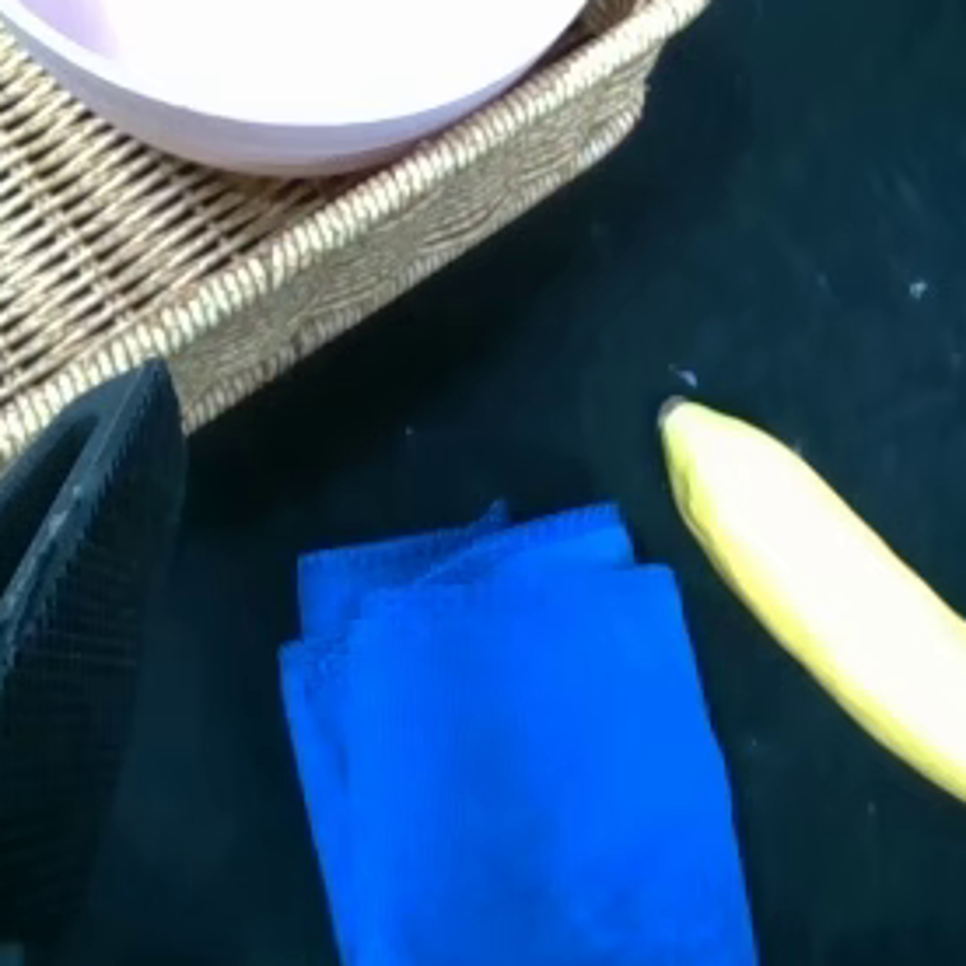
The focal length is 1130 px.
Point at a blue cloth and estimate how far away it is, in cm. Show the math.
Pixel: (516, 792)
Edge pixels: (312, 821), (719, 752)
Size in the image = sqrt((719 - 312)^2 + (821 - 752)^2) = 413 px
True size ≈ 9.1 cm
Distance from the camera = focal length * true size / size in the image = 1130 * 9.1 / 413 = 24.9 cm
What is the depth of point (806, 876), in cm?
27.5
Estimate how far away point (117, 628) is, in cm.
10.2
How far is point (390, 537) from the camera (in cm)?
28.0
